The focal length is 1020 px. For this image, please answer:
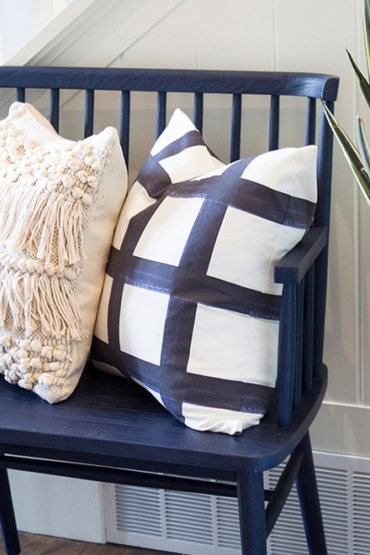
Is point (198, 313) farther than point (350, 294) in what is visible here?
No

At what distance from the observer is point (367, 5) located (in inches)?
51.3

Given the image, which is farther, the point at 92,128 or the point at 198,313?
the point at 92,128

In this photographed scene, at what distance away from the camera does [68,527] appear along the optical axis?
1964mm

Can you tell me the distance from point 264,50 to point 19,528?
1030 mm

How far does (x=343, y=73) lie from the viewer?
5.37 ft

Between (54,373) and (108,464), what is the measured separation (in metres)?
0.16

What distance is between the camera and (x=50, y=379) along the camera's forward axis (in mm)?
1472

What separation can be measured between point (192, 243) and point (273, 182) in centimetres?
14

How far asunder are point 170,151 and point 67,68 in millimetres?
282

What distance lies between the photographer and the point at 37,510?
198cm

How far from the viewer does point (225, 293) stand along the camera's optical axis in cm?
139

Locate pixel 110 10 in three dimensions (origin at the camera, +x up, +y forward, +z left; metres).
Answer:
(0.45, 1.73, 0.13)

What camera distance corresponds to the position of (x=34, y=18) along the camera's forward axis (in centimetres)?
181

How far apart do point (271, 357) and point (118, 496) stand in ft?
2.07

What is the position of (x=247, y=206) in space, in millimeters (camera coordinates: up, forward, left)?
(96, 1379, -84)

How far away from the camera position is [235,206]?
1.38 metres

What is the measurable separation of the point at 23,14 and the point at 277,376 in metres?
1.89

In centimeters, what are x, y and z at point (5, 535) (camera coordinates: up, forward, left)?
(-48, 189, 33)

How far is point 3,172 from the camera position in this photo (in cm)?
157
